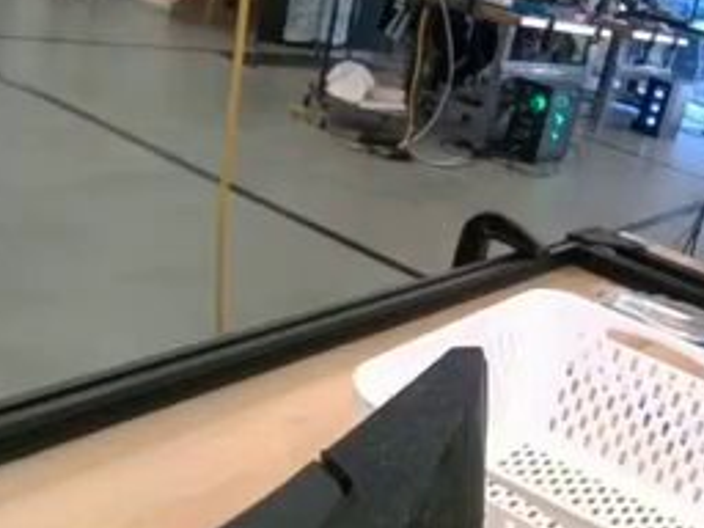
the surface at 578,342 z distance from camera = 47.1cm
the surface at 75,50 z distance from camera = 525.4cm
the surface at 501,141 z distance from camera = 510.1cm
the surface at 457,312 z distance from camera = 65.2cm
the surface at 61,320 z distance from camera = 237.1cm
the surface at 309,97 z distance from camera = 525.0cm
